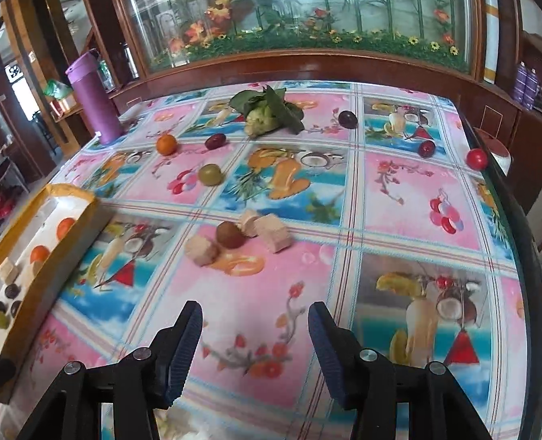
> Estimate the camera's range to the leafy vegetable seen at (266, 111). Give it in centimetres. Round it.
It's 31 centimetres away.
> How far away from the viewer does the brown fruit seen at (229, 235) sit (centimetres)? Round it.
Its depth is about 19 centimetres.
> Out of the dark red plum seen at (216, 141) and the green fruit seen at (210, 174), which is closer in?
That would be the green fruit.
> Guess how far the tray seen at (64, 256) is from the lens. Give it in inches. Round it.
Roughly 8 inches from the viewpoint.
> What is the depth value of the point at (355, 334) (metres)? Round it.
Maybe 0.14 metres.
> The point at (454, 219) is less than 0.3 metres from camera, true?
Yes.
